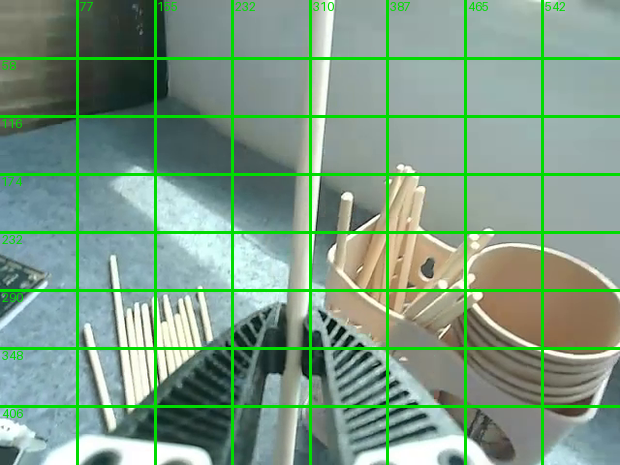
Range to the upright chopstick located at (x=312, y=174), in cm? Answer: Roughly 11.5 centimetres.
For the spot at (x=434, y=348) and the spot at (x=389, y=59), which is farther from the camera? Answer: The spot at (x=389, y=59) sits farther back.
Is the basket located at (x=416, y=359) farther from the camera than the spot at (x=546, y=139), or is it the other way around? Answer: It would be the spot at (x=546, y=139).
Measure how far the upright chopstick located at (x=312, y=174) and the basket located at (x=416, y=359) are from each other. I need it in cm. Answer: 14.3 centimetres or so.
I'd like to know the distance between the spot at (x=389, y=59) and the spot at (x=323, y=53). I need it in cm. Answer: The distance is about 40.1 centimetres.
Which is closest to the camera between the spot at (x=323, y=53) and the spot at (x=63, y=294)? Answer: Closer: the spot at (x=323, y=53)
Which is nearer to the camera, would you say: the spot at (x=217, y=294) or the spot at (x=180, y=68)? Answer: The spot at (x=217, y=294), it seems.
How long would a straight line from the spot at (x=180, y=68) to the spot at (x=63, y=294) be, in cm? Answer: They're about 46.1 centimetres apart.
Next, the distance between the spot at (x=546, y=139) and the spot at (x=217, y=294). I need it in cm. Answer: approx 34.4 centimetres
